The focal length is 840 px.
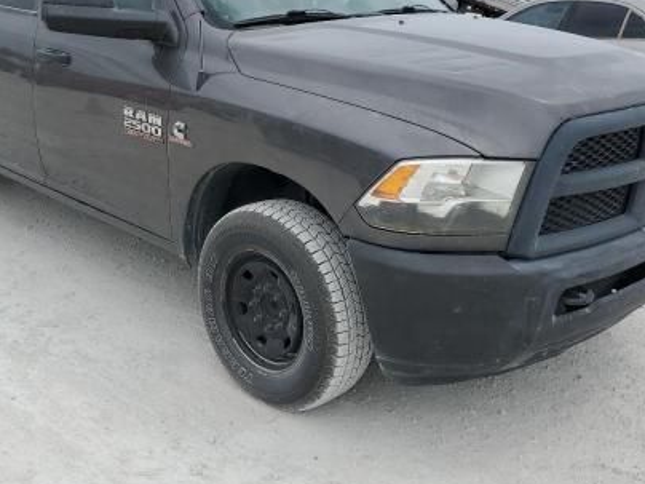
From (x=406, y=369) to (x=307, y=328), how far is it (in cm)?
39

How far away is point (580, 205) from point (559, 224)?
12 cm

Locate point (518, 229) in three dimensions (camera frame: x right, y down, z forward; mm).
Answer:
(602, -41, 2645)

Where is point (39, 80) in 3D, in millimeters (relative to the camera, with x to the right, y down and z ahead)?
(-1413, -803, 4083)

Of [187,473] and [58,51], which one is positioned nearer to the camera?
[187,473]

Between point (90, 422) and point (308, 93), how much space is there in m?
1.49

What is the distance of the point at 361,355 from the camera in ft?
9.95

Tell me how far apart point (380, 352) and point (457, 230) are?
1.67 feet

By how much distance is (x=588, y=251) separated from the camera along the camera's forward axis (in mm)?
2839

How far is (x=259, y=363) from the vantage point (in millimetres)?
3339

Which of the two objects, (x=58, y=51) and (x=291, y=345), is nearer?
(x=291, y=345)

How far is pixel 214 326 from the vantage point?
3.44m

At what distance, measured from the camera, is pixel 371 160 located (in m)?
2.69

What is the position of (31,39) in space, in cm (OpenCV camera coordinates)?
(-147, -103, 413)

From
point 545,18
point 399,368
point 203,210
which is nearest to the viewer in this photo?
point 399,368

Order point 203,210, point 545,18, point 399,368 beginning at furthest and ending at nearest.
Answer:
1. point 545,18
2. point 203,210
3. point 399,368

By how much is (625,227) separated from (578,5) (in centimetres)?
674

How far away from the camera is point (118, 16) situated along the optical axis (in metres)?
3.25

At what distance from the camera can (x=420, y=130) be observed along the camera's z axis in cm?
268

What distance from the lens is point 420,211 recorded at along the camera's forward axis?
2.63 m

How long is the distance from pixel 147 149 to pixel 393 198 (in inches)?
53.7

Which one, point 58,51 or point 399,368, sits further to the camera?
point 58,51

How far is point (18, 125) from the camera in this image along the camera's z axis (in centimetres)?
437
